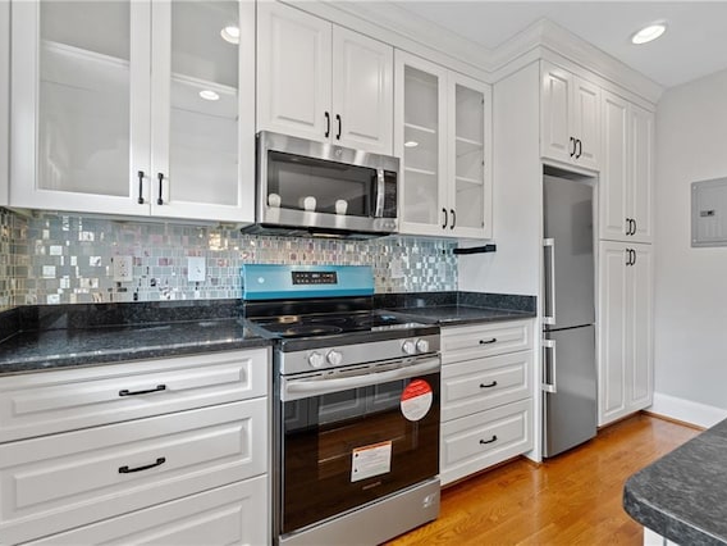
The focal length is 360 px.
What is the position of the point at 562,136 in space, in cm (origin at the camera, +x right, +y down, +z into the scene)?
(129, -88, 236)

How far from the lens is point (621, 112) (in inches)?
108

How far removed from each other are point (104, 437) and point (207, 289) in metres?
0.85

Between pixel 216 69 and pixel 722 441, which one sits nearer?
pixel 722 441

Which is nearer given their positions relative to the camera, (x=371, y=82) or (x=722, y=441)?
(x=722, y=441)

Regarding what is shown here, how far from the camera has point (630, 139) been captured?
2820mm

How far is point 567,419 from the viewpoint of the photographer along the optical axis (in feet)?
7.76

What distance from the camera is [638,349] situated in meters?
2.88

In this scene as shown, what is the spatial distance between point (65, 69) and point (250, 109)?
0.68m

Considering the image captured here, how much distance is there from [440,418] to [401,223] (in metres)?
1.09

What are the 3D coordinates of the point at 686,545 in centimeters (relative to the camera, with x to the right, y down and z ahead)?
(36, 30, 40)

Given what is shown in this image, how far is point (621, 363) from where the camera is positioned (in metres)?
2.74

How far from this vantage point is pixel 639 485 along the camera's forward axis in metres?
0.49

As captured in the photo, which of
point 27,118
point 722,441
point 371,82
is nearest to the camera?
point 722,441

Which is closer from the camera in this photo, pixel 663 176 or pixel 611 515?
pixel 611 515

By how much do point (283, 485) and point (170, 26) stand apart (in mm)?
1925

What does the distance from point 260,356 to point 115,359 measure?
0.47 metres

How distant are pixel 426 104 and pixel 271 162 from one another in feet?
3.70

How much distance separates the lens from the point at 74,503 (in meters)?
1.13

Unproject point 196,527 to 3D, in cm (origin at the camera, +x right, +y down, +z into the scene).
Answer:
(-60, 91, 130)

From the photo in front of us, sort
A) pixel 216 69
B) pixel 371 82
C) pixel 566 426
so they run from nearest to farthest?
pixel 216 69, pixel 371 82, pixel 566 426

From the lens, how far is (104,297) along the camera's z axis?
166 cm

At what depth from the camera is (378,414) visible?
162cm
